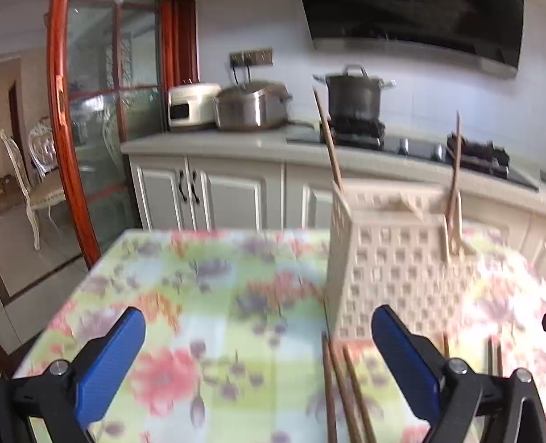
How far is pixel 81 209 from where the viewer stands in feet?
3.412

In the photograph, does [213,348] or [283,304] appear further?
[283,304]

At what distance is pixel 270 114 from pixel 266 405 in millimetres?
1046

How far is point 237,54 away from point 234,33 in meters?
0.129

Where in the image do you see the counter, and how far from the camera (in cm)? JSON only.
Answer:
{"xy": [188, 296], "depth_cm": 33.3}

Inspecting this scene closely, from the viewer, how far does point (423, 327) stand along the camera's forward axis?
0.246m

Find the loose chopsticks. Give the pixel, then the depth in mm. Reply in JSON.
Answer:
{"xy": [352, 423], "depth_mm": 176}

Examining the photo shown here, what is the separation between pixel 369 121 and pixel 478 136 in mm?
599

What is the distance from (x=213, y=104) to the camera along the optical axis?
3.721 feet

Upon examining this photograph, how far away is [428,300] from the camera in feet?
0.754

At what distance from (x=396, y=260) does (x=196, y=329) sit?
219 millimetres

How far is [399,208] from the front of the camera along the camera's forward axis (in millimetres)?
263

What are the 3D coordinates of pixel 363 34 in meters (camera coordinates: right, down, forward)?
(0.374, -0.758, 0.883)

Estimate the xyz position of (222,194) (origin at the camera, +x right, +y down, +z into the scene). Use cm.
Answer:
(-17.5, -9.6, 94.4)

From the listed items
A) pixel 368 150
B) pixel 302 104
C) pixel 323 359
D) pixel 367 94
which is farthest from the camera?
pixel 302 104

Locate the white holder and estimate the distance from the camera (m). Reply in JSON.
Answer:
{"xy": [394, 269], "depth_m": 0.213}

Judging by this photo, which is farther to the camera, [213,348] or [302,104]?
[302,104]

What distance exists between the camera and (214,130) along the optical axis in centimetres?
112.7

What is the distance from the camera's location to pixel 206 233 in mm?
488

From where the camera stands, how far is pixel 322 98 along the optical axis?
1.205 meters
